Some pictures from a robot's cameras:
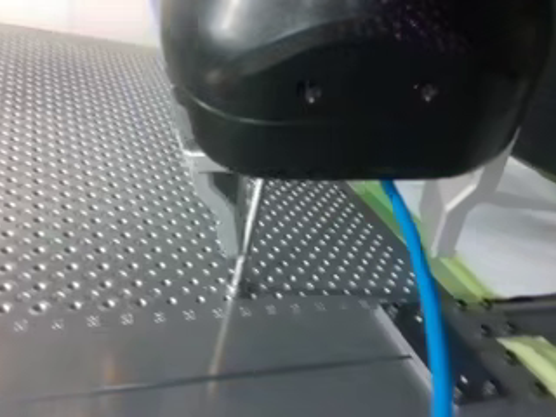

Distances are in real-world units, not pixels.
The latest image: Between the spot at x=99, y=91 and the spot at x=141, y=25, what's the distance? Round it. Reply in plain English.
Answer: Roughly 29 centimetres.
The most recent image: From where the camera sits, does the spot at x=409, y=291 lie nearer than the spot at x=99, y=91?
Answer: Yes.
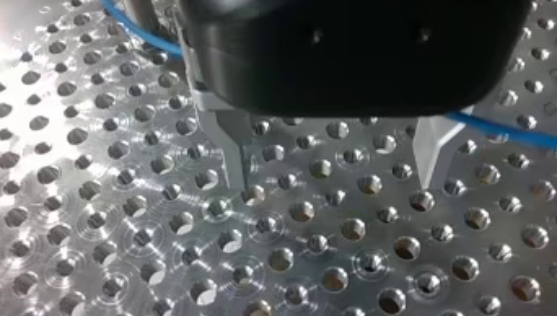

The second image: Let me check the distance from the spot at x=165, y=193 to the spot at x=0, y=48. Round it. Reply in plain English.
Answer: My estimate is 12 centimetres.
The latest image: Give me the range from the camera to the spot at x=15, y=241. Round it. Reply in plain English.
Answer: 19 centimetres from the camera.
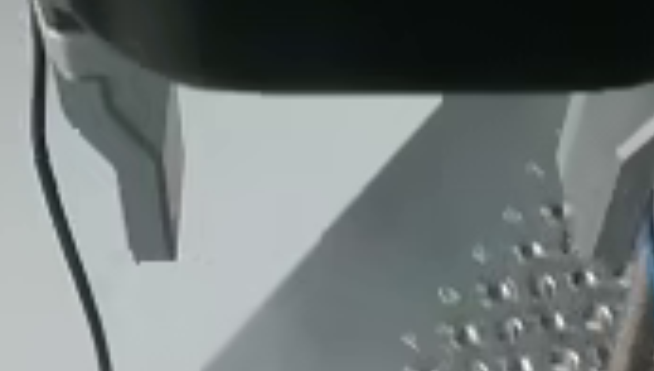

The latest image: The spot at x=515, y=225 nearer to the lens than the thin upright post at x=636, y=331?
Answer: No.
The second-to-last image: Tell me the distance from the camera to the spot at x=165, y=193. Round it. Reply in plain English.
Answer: 19 centimetres.
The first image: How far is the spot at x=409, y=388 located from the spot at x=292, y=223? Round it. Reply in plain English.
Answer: Around 20 centimetres.
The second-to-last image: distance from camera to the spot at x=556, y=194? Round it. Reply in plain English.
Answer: Approximately 18 centimetres.
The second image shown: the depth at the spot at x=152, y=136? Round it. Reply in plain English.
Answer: Roughly 21 centimetres.
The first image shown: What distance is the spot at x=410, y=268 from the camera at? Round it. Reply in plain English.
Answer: Approximately 48 centimetres.
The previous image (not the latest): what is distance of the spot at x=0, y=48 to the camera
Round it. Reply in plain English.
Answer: It's 24 centimetres away.
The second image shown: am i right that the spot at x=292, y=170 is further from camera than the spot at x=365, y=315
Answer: Yes.
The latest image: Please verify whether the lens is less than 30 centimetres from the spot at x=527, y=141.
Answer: No.
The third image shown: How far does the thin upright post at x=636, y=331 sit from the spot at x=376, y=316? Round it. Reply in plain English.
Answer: Estimated: 9 centimetres.
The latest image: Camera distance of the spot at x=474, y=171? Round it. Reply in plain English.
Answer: The depth is 41 centimetres.
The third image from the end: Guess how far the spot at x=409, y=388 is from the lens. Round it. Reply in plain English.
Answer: 34 centimetres, roughly.
